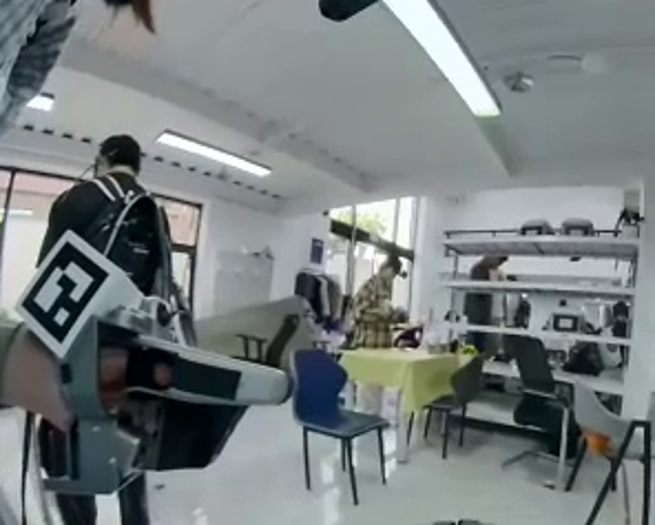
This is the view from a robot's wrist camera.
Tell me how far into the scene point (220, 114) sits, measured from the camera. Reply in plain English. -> 3.26 metres or so.
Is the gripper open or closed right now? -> I can't tell from this view
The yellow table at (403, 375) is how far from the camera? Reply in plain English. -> About 2.11 metres.
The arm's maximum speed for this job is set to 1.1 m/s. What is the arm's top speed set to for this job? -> 1.1 m/s
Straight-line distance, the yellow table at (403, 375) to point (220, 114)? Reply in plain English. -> About 2.81 metres, straight-line.
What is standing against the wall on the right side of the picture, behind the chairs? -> It is a set of shelves with various items on it.
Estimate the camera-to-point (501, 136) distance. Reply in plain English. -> That's 3.02 metres.
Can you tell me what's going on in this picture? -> Several people are in a bright white workshop-like room with chairs, a cloth-covered table and metal shelving, with a handheld device bearing a black-and-white marker in the foreground.
